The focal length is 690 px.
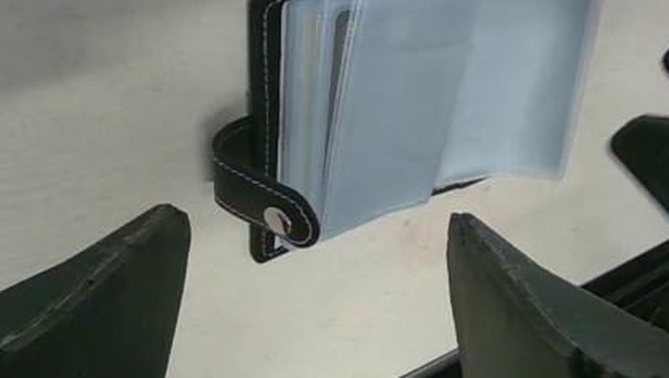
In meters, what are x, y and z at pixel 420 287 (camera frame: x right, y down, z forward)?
(0.042, 0.048, 0.341)

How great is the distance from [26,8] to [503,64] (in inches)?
7.16

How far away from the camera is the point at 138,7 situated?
0.182 meters

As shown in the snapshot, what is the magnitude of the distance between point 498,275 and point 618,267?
42.9 centimetres

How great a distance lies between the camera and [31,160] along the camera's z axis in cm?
18.6

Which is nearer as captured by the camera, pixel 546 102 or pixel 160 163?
pixel 160 163

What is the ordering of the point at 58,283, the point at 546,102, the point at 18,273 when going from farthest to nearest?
the point at 546,102, the point at 18,273, the point at 58,283

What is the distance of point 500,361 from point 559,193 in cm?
29.9

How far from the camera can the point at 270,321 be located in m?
0.284

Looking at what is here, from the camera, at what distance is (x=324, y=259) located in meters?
0.284

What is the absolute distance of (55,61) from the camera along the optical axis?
0.577 ft

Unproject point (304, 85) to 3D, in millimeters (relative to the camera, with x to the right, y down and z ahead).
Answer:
(-10, -33, 220)

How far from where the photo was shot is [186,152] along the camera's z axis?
21.6cm

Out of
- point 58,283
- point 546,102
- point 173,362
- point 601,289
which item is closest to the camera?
point 58,283

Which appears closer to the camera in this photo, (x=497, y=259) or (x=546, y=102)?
(x=497, y=259)

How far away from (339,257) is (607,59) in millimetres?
172

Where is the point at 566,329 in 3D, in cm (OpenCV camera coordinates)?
(2.8, 1.7, 8.4)

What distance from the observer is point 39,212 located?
195 millimetres

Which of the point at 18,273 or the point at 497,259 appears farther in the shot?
the point at 18,273

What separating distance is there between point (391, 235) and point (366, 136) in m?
0.072

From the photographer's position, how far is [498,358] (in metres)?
0.102

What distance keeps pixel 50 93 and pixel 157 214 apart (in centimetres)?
6.4

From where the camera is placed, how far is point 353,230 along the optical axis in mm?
288
